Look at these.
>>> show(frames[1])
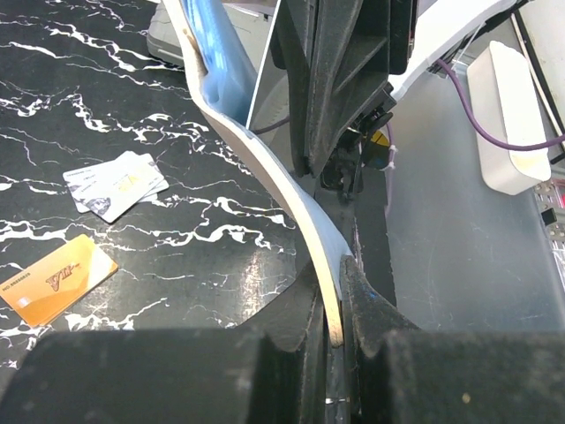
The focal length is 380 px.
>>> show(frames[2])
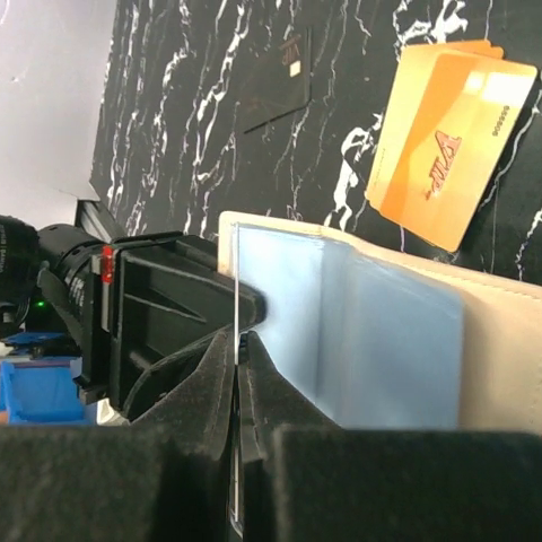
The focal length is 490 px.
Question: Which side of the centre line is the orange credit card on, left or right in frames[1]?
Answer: Left

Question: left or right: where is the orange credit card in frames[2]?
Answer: Right

